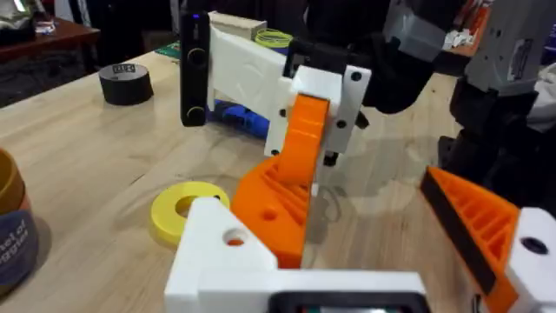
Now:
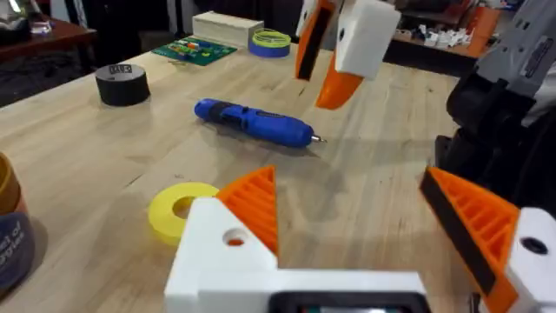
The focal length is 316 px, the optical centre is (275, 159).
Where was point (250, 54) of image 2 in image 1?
hidden
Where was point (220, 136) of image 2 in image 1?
[223, 135]
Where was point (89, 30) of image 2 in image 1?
[93, 30]
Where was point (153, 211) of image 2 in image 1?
[155, 210]
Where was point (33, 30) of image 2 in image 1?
[37, 30]
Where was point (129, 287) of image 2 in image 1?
[131, 285]
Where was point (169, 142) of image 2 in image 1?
[172, 141]
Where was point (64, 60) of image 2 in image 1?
[68, 59]
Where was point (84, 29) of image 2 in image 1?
[88, 29]
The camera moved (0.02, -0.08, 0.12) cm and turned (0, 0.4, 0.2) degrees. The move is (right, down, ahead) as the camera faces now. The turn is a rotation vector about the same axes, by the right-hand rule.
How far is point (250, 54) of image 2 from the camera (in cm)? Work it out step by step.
Match in image 1: hidden, so can't triangulate
Depth by eye ≈ 86.4 cm
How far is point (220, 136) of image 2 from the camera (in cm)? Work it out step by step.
Match in image 1: (223, 135)
Lens distortion: small
Corrected for the turn = (223, 135) rotated by (0, -0.4, -0.2) degrees = (221, 135)
Parallax in x = 221 − 220 = 1 px, too small to triangulate
Depth by eye ≈ 51.9 cm
